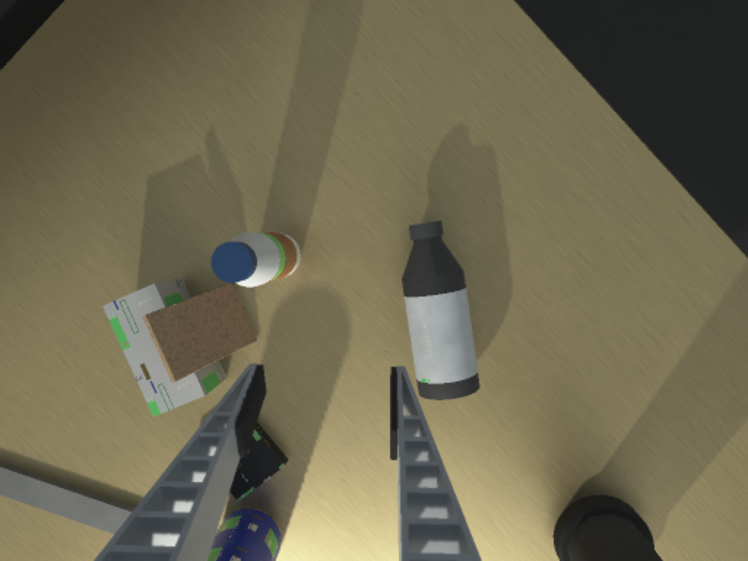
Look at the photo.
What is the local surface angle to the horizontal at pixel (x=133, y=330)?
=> 0 degrees.
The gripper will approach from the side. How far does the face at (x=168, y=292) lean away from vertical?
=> 0 degrees.
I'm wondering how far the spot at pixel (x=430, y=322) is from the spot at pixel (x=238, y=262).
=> 172 millimeters.
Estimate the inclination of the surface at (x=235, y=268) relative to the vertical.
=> 90 degrees.
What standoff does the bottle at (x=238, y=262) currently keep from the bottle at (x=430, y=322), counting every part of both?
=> 101 millimeters.
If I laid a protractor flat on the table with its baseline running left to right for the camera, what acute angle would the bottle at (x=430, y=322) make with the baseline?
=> 81 degrees.
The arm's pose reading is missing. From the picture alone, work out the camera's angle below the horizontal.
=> 84 degrees.
